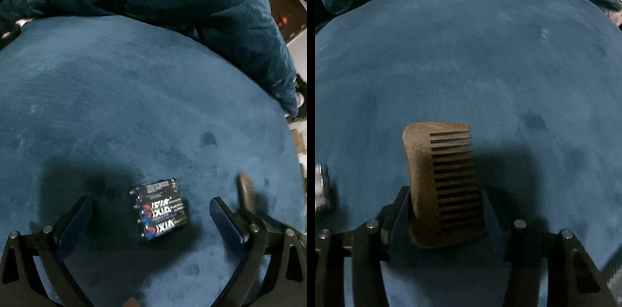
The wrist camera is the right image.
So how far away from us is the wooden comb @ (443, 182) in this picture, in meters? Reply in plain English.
From the lens, the wooden comb @ (443, 182) is about 0.109 m away.
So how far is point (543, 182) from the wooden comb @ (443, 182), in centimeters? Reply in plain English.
From point (543, 182) to the wooden comb @ (443, 182) it is 7.7 cm.
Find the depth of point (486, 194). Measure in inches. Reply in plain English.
The estimated depth of point (486, 194) from the camera is 4.2 in.
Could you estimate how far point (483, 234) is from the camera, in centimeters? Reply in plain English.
The estimated depth of point (483, 234) from the camera is 11.0 cm.
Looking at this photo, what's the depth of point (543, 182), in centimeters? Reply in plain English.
The estimated depth of point (543, 182) from the camera is 12.1 cm.
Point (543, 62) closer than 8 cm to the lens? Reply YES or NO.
NO
